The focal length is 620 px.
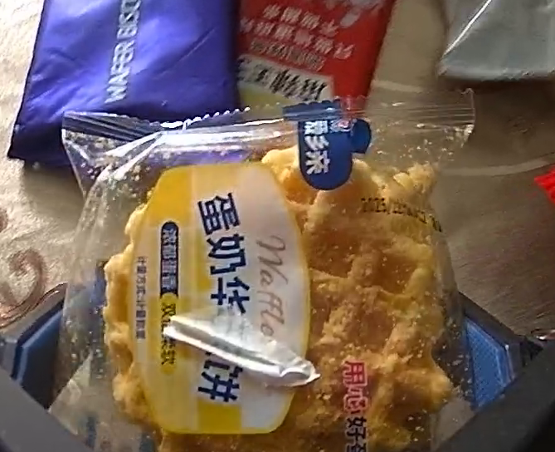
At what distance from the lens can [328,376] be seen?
0.113 meters

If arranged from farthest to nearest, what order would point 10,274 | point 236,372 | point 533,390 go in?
point 10,274 > point 236,372 > point 533,390

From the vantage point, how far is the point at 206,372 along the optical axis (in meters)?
0.113

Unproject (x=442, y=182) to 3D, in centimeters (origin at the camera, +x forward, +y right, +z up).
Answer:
(19.1, 5.2, 1.3)

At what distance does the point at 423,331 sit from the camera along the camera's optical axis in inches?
4.66

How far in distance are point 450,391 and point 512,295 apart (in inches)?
2.96

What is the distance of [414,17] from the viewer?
210mm

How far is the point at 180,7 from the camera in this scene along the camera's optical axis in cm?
18.8

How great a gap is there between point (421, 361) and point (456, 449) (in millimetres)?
47

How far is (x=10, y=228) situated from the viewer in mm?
181

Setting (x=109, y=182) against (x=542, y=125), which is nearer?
(x=109, y=182)

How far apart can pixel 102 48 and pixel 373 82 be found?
9.0cm

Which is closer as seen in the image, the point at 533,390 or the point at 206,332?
the point at 533,390

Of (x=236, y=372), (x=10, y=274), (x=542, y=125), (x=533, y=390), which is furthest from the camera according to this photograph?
(x=542, y=125)

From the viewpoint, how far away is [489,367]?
0.361 ft

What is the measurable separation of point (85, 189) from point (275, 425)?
0.093 metres

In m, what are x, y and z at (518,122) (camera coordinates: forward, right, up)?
(0.198, 0.083, 0.034)

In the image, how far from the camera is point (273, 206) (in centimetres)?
12.2

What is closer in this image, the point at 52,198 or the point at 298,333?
the point at 298,333

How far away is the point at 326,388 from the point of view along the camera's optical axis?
0.113m

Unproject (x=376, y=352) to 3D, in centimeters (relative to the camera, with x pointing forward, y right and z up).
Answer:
(11.6, 1.9, -2.4)
